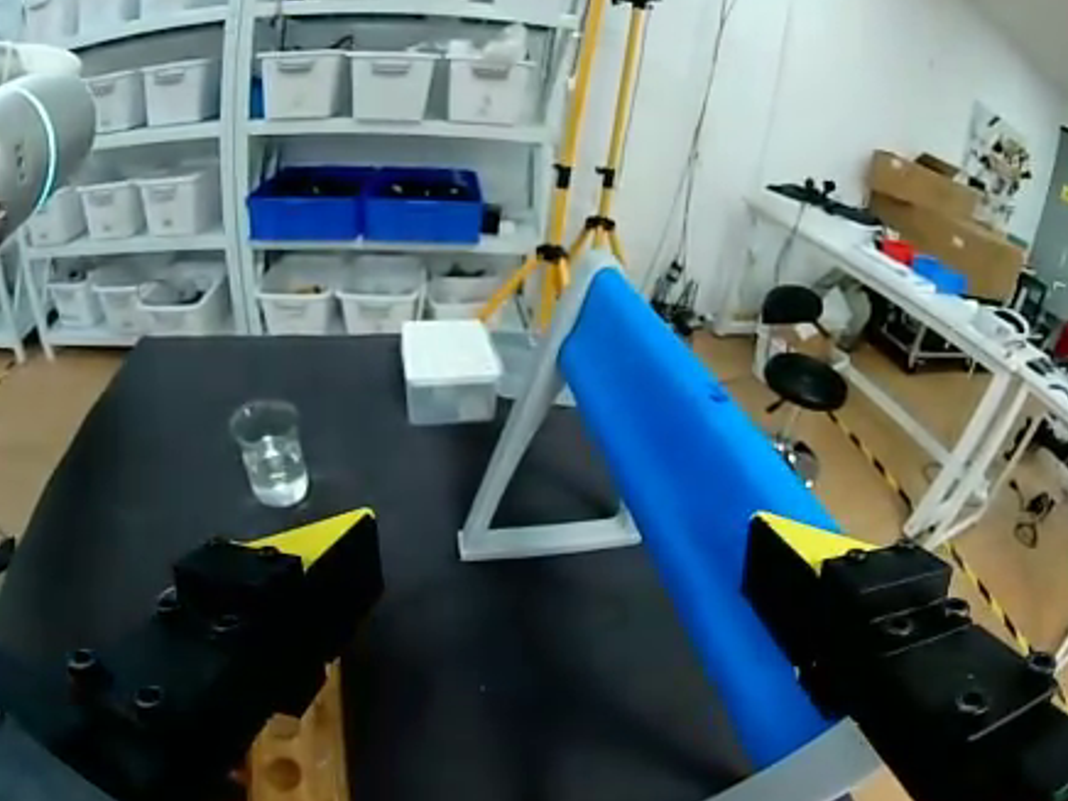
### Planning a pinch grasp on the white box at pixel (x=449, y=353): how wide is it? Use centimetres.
approx. 10.3 cm

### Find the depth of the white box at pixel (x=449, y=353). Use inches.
approx. 22.7 in

